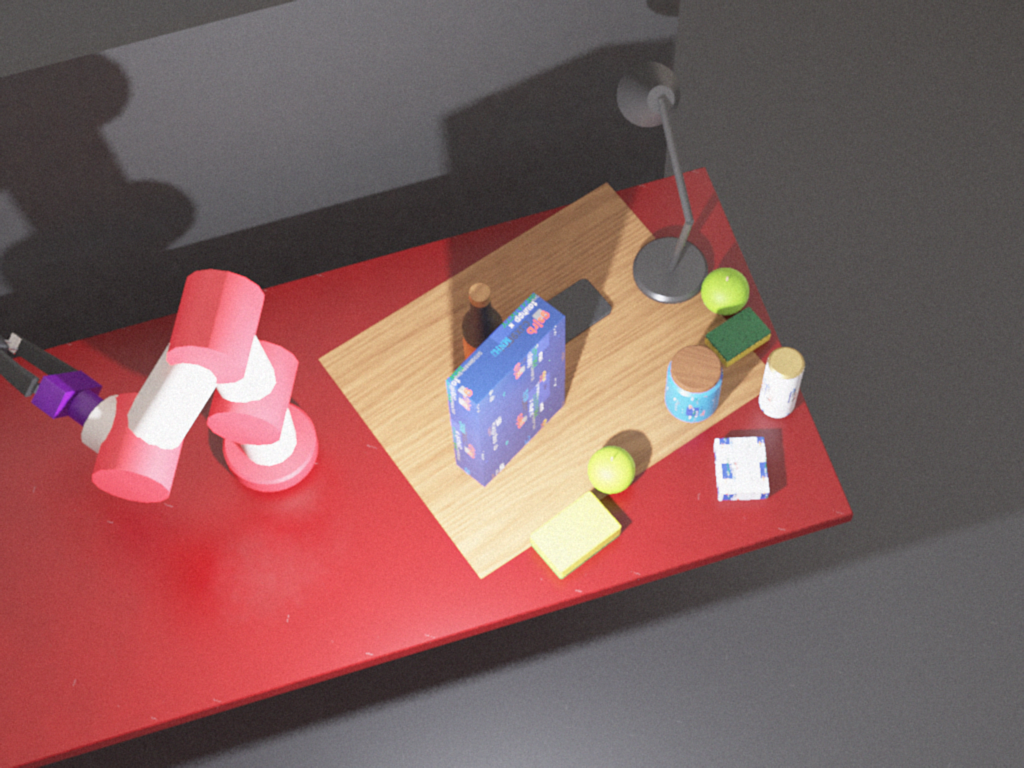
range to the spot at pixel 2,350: 8.4 feet
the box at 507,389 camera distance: 8.3 feet
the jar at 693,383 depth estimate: 8.8 feet
